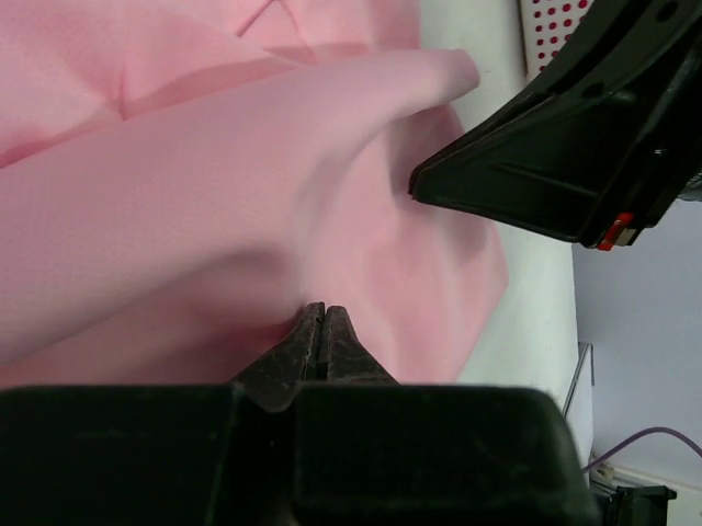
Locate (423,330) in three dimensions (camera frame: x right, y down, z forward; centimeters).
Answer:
(3.9, 3.0, 20.6)

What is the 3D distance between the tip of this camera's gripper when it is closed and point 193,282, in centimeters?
4.8

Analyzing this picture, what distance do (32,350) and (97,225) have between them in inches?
1.14

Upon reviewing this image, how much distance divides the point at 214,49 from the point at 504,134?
11.9 cm

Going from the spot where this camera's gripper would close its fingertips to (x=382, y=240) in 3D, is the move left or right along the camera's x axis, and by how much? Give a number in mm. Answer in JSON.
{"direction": "right", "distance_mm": 23}

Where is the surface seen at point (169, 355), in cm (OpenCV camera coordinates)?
(-5.0, 2.6, 12.5)

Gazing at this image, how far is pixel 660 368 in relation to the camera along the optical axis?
0.677m

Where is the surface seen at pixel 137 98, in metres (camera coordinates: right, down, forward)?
(-0.056, -0.046, 0.116)

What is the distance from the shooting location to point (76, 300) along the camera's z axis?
88 mm

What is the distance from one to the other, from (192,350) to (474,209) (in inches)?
5.34

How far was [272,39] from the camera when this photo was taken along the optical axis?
15.3cm

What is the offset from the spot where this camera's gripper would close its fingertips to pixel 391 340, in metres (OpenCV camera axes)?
(0.027, 0.016, 0.042)

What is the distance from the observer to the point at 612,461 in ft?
2.631

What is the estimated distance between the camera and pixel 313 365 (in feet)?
0.308

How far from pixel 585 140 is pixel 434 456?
0.191 m

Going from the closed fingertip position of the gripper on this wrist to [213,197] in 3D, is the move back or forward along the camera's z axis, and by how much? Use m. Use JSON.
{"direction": "back", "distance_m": 0.041}

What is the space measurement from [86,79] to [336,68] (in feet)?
0.253

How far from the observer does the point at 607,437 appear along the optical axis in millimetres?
793

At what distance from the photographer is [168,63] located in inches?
4.82

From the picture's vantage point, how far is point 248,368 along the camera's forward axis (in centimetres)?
8.9

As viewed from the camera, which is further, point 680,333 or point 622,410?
point 622,410

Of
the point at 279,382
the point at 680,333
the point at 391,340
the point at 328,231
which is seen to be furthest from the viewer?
the point at 680,333

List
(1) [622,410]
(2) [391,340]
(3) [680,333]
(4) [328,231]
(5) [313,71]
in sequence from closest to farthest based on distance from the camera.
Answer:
(5) [313,71] → (4) [328,231] → (2) [391,340] → (3) [680,333] → (1) [622,410]

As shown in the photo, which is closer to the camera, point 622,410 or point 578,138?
point 578,138

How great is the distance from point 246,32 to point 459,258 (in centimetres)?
14.9

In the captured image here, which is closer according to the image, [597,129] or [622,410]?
[597,129]

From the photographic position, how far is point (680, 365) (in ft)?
2.157
